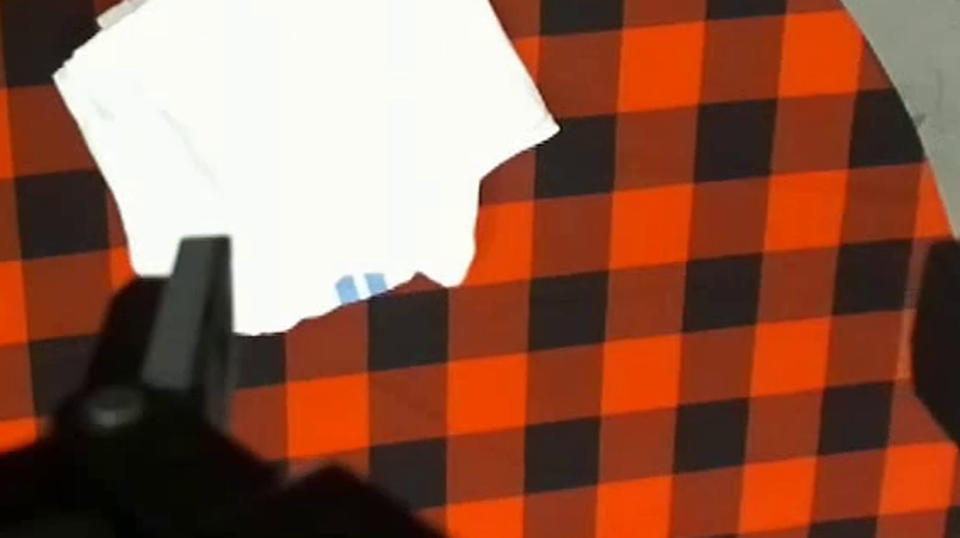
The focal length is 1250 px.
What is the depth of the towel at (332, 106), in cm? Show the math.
Physical size ~ 19.5 cm
Opposite edges: (121, 219), (496, 20)
Size in pixels = sqrt((496 - 121)**2 + (219 - 20)**2) = 425 px
Distance from the camera = focal length * physical size / size in pixels = 1250 * 19.5 / 425 = 57.4 cm
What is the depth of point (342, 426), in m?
0.617
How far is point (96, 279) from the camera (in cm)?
57.9
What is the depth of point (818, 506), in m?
0.670
